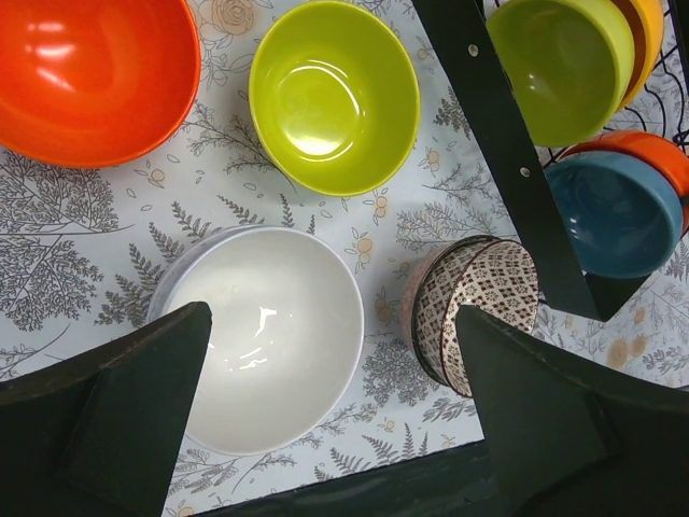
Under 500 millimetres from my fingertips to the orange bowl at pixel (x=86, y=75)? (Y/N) Y.
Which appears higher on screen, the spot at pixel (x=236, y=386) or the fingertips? The fingertips.
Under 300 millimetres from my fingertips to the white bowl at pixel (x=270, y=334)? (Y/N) Y.
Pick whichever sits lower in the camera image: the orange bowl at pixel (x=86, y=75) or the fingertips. The fingertips.
